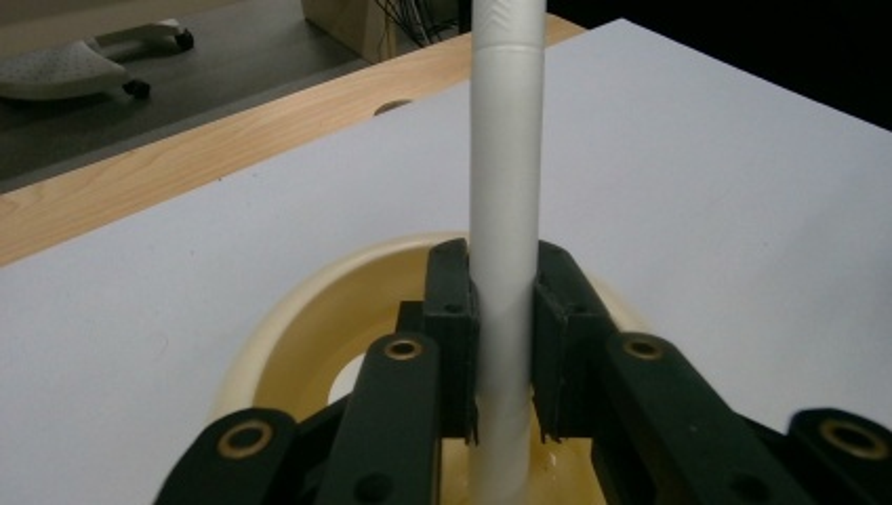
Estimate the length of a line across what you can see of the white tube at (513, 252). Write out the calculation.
Physical size ~ 1.3 cm
Edges: (470, 251), (538, 253)
Apparent size = sqrt((538 - 470)**2 + (253 - 251)**2) = 68 px
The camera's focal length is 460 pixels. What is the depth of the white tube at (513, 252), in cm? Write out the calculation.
Distance = focal length * physical size / apparent size = 460 * 1.3 / 68 = 8.8 cm
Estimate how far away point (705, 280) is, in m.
0.24
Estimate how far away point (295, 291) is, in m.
0.10
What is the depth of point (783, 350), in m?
0.21
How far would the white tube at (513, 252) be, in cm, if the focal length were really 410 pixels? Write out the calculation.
Distance = focal length * physical size / apparent size = 410 * 1.3 / 68 = 7.8 cm
